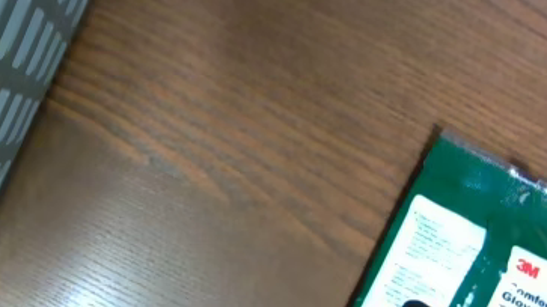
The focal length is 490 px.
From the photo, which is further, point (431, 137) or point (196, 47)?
point (431, 137)

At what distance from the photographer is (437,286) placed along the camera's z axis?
334mm

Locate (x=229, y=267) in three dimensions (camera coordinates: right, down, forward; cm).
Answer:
(-3.0, 7.5, 32.1)

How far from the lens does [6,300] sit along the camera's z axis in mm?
295

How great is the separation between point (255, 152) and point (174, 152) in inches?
2.11

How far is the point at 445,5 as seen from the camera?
350 mm

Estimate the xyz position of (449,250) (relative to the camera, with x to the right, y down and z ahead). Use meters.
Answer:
(0.112, 0.063, 0.337)

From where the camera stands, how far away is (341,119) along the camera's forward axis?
336mm

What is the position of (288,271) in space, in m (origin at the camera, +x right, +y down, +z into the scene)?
(0.009, 0.078, 0.328)

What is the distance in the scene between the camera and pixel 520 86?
359 mm

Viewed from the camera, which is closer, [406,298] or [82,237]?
[82,237]

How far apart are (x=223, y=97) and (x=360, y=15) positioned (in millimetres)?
107

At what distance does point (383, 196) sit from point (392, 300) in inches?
2.64

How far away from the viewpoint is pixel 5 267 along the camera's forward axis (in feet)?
0.97

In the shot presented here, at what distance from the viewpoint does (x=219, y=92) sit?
32.1 cm

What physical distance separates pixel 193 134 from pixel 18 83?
5.21 inches

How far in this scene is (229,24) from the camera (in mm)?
323

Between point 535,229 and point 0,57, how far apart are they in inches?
13.21

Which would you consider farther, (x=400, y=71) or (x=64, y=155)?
(x=400, y=71)

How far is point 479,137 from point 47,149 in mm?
288

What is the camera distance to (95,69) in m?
0.31
